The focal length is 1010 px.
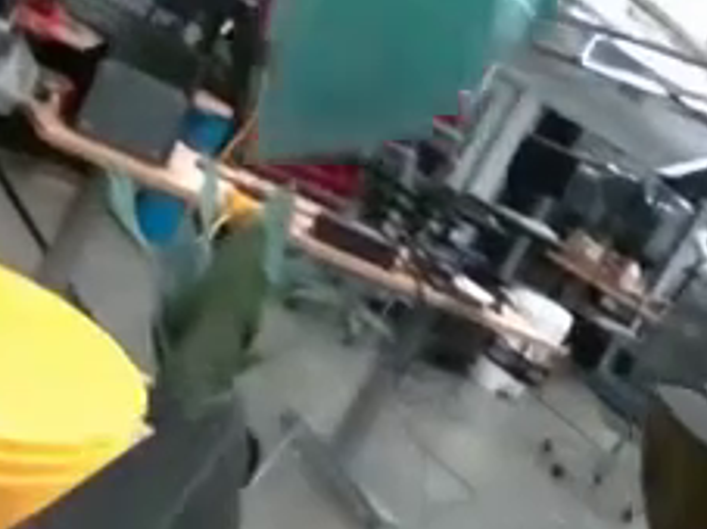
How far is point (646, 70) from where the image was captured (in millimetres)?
5424

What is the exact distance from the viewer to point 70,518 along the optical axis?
7.5 cm

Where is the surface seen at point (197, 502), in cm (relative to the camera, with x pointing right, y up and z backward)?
(-1.3, -2.0, -8.3)

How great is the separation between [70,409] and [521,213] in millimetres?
5263

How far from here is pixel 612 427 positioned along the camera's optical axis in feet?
18.645

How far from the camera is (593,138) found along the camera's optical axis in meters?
5.417

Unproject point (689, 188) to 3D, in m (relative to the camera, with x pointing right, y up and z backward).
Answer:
(1.798, 0.409, -5.396)

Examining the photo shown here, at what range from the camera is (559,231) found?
5.444 m

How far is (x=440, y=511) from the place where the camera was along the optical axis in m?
3.867

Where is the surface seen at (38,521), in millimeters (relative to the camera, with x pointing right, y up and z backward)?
(-23, -19, -74)

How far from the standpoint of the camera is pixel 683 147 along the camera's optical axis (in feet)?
17.769

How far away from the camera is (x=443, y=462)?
4471 millimetres

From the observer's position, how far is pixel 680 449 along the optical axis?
0.316 ft
